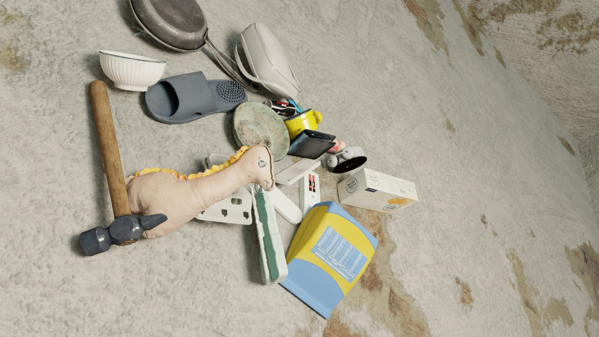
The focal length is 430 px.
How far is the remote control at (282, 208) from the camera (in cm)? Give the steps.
Edge pixels: (268, 192), (300, 222)
True size across the line of sight: about 10.0 cm
Size in the image = sqrt((300 - 268)^2 + (222 - 192)^2) = 44 px
Distance from the camera = focal length * true size / size in the image = 430 * 10.0 / 44 = 97.7 cm
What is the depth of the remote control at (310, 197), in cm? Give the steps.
Edge pixels: (304, 176), (305, 215)
True size across the line of sight: about 9.5 cm
Size in the image = sqrt((305 - 304)^2 + (215 - 176)^2) = 39 px
Distance from the camera = focal length * true size / size in the image = 430 * 9.5 / 39 = 104.7 cm
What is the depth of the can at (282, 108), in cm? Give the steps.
Edge pixels: (264, 103), (296, 109)
True size across the line of sight: about 8.1 cm
Size in the image = sqrt((296 - 264)^2 + (109 - 103)^2) = 33 px
Distance from the camera = focal length * true size / size in the image = 430 * 8.1 / 33 = 105.5 cm
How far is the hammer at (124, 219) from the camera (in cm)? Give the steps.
Edge pixels: (89, 83), (155, 227)
True size across the line of sight: about 26.8 cm
Size in the image = sqrt((155 - 89)^2 + (227 - 83)^2) = 158 px
Distance from the camera = focal length * true size / size in the image = 430 * 26.8 / 158 = 72.9 cm
